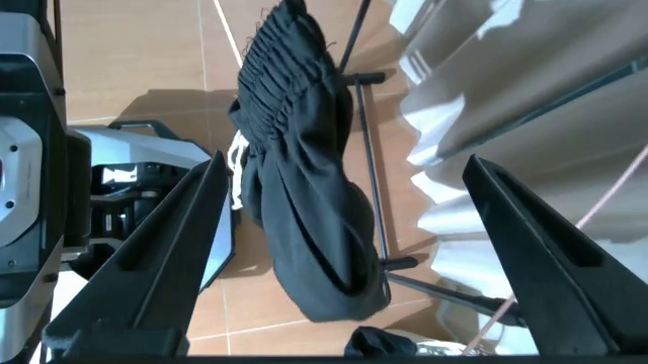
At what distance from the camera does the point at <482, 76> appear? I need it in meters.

0.87

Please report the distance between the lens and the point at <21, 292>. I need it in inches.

13

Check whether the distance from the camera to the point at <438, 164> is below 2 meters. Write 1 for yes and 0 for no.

1

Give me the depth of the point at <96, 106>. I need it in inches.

48

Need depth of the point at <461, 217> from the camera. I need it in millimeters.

1001

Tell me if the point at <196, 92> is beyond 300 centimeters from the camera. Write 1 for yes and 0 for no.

0

